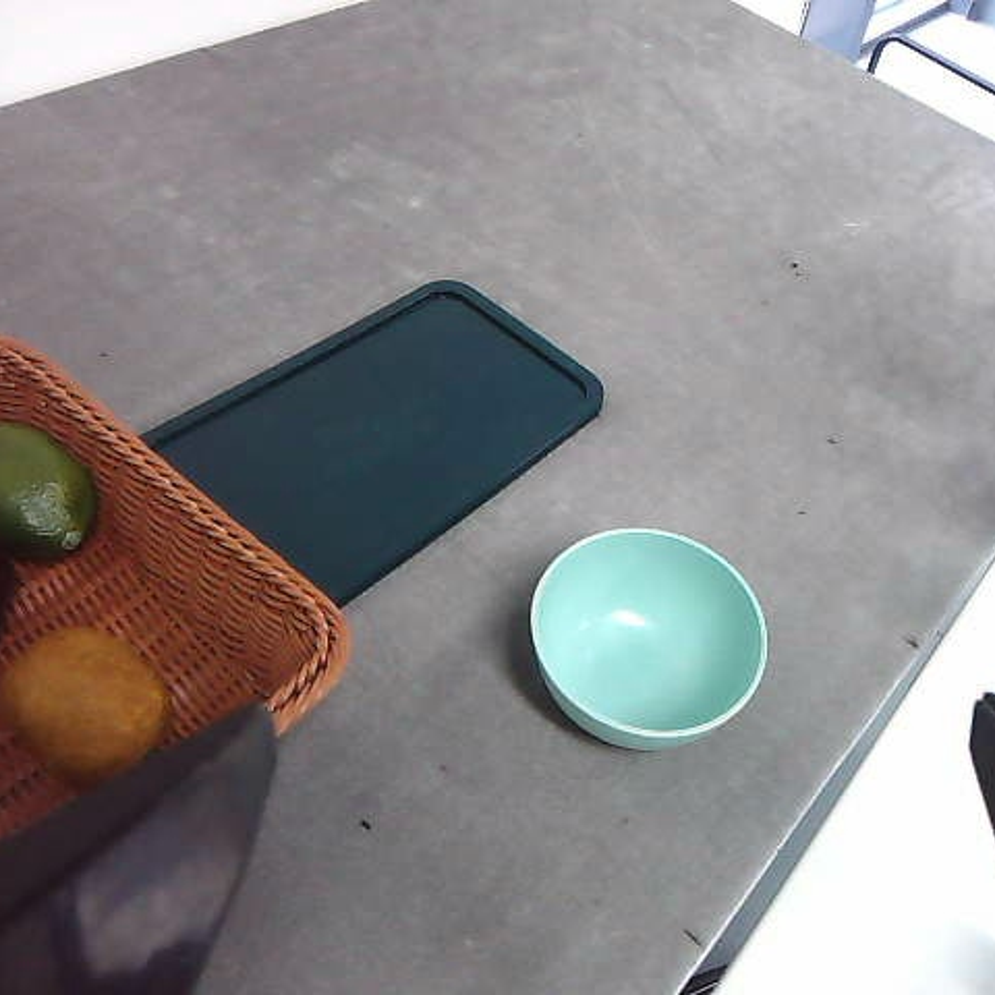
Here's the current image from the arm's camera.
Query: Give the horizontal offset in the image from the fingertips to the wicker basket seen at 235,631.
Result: 19.2 centimetres left or so.
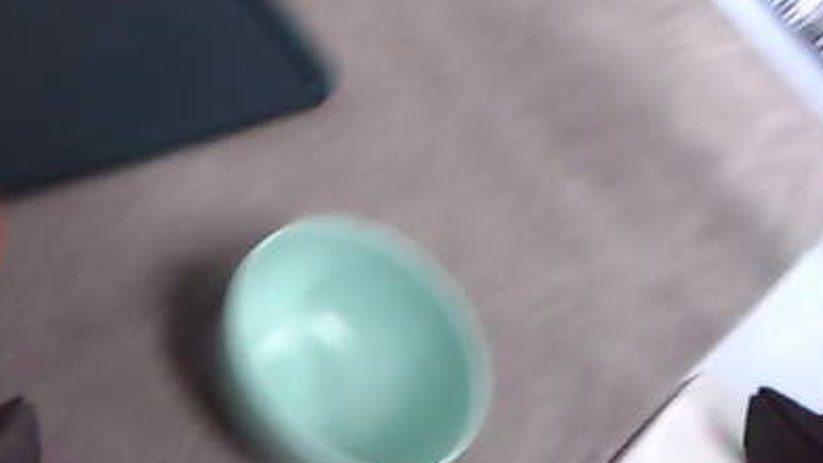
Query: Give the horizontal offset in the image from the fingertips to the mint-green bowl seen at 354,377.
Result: 2.1 centimetres left or so.
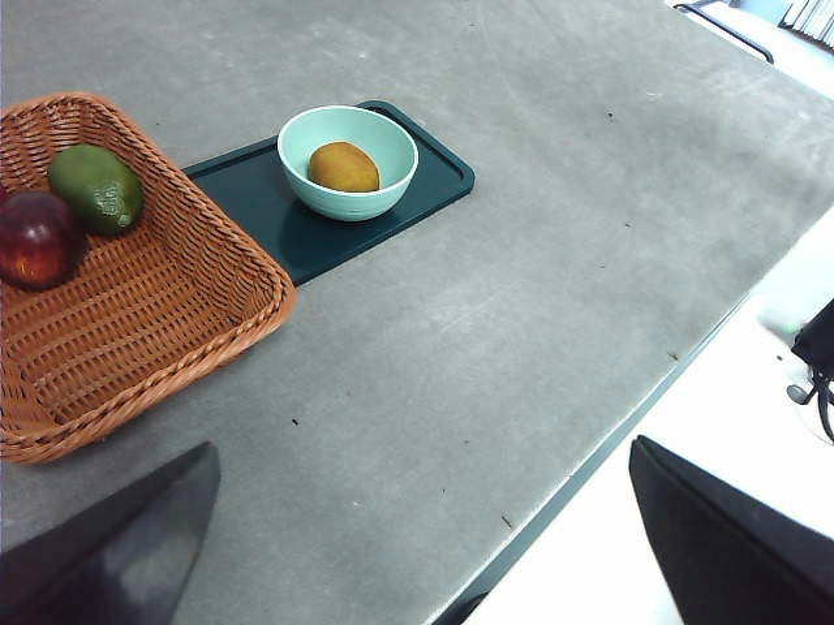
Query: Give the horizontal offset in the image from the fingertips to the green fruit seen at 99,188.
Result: 23.8 centimetres left or so.
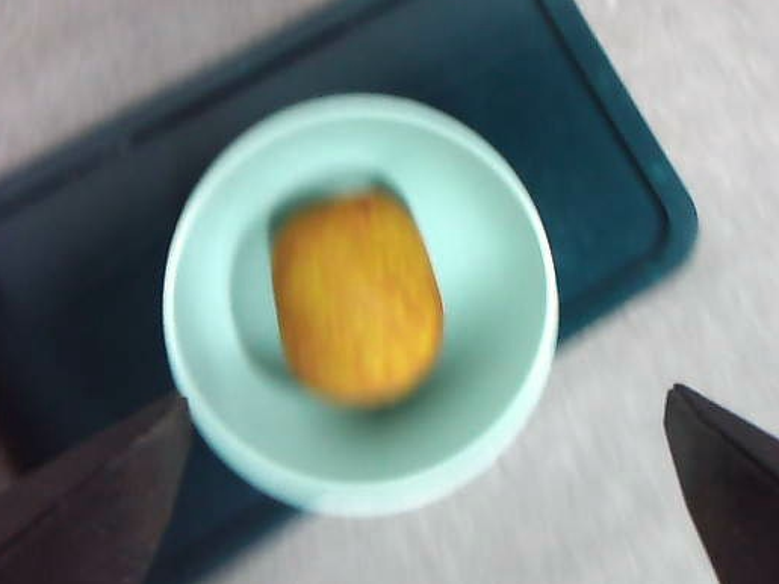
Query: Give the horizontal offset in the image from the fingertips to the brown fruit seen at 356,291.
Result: 2.5 centimetres left or so.
